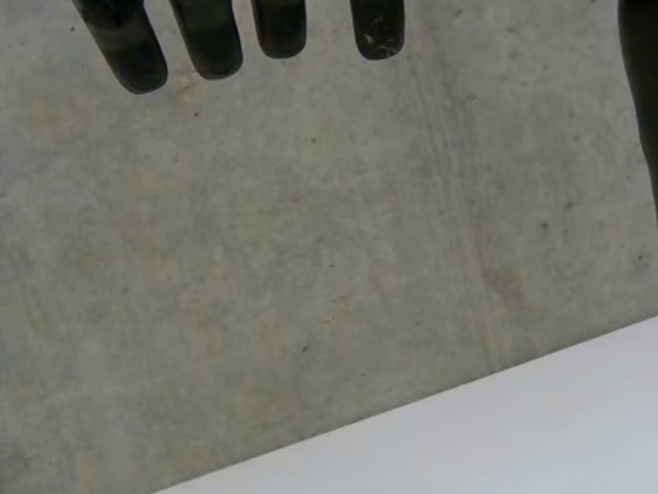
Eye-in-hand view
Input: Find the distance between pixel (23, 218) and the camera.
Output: 63.6 cm
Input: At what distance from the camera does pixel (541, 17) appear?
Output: 66.0 cm
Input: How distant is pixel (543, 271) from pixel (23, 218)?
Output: 57.0 cm
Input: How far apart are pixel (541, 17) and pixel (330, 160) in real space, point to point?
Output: 29.5 cm
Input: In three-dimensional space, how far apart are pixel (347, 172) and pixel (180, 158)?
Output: 17.6 cm
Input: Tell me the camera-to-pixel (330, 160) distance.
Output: 65.6 cm
